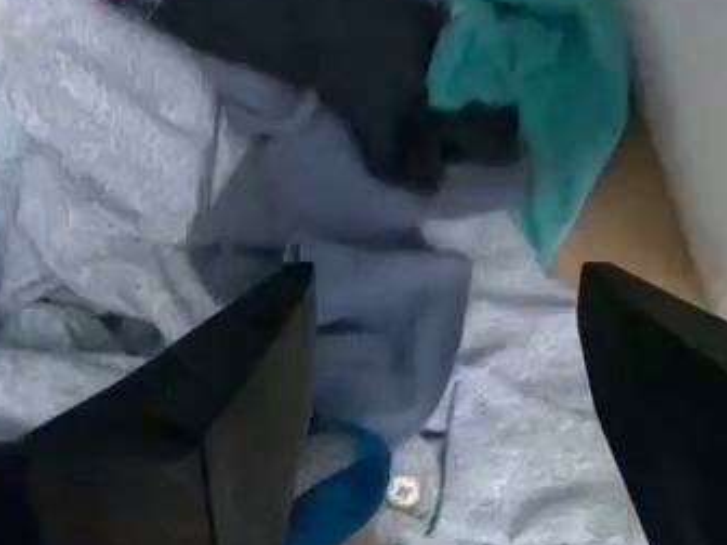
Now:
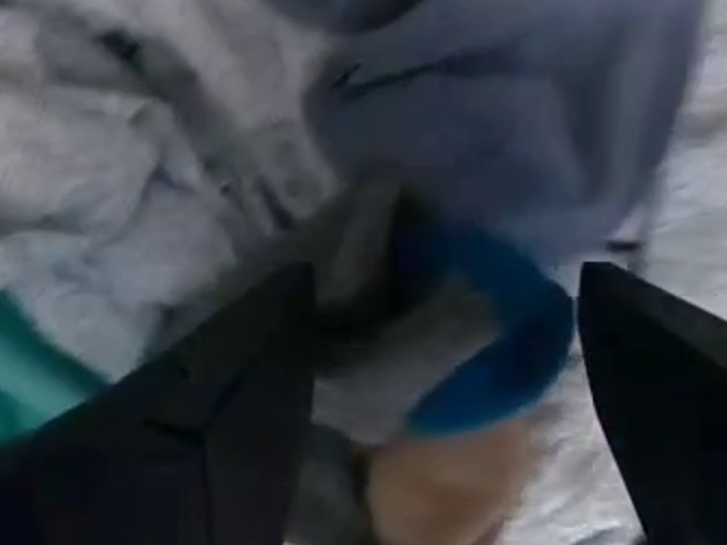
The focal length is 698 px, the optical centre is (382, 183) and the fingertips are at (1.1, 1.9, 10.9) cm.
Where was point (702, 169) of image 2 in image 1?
[478, 382]
